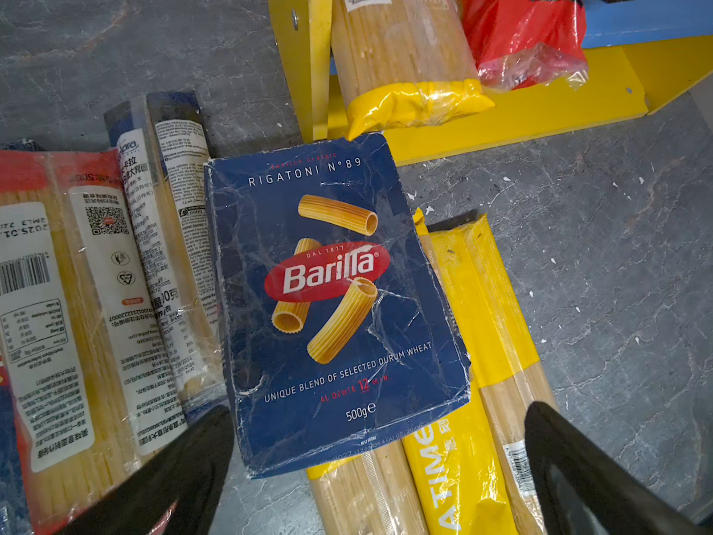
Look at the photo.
the rigatoni box @ (332, 297) z-depth = 20.9 cm.
distance camera to the spot at (63, 347) = 21.1 cm.
the spot at (57, 214) distance to camera = 23.2 cm.
the spot at (26, 294) z-depth = 21.3 cm.
larger camera distance the spot at (127, 138) or the spot at (258, 375) = The spot at (127, 138).
distance from camera to the spot at (536, 273) = 32.5 cm.
